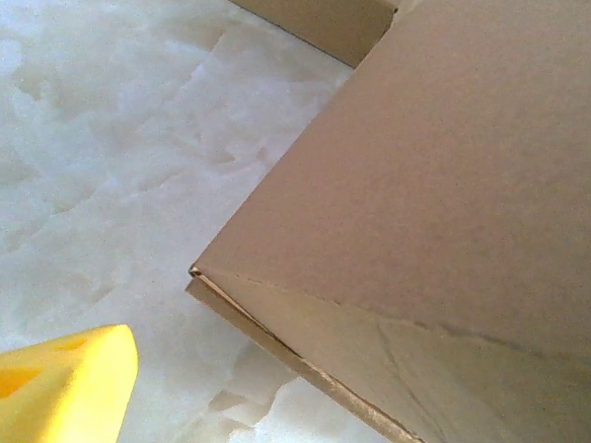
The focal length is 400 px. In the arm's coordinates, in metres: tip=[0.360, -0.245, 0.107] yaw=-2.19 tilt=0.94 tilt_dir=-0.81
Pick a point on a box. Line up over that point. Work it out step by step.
Box: pixel (339, 2)
Spot straight below the gripper: (256, 372)
Error right in the picture ~ 0.027 m
Error up in the picture ~ 0.189 m
Picture right, in the arm's axes = (cos(yaw), sin(yaw)) = (cos(-2.19), sin(-2.19)) = (-0.580, -0.814)
Picture up, in the arm's axes = (-sin(yaw), cos(yaw)) = (0.814, -0.580)
Move = error right * picture right + error up * picture up = 0.027 * (-0.580, -0.814) + 0.189 * (0.814, -0.580) = (0.138, -0.132) m
Target = tip + move = (0.360, -0.245) + (0.138, -0.132) = (0.498, -0.377) m
Length of the move = sqrt(0.138**2 + (-0.132)**2) = 0.191 m
Lined up before moving (within 0.02 m)? 0.191 >= 0.02, so no
